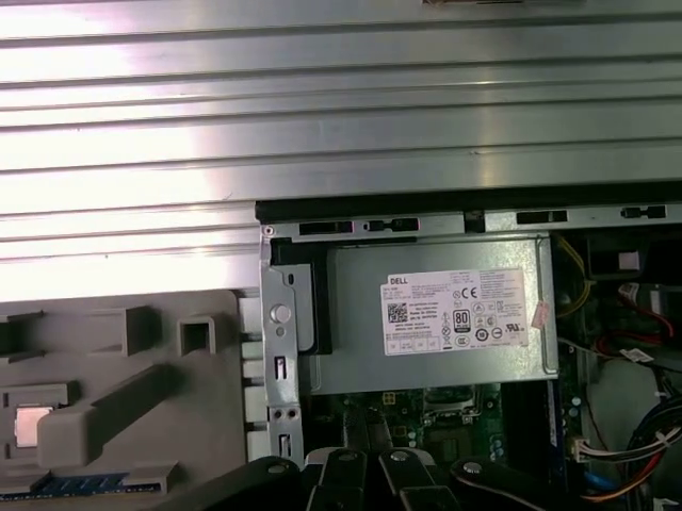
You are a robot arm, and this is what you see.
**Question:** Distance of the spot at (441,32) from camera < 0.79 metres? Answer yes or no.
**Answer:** Yes

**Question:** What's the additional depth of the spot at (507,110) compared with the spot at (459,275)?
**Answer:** 0.168 metres

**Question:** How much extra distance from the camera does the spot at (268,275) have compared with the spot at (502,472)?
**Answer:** 0.104 metres

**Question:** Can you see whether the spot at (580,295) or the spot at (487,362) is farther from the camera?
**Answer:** The spot at (580,295)

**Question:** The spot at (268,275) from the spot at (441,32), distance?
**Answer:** 0.315 metres

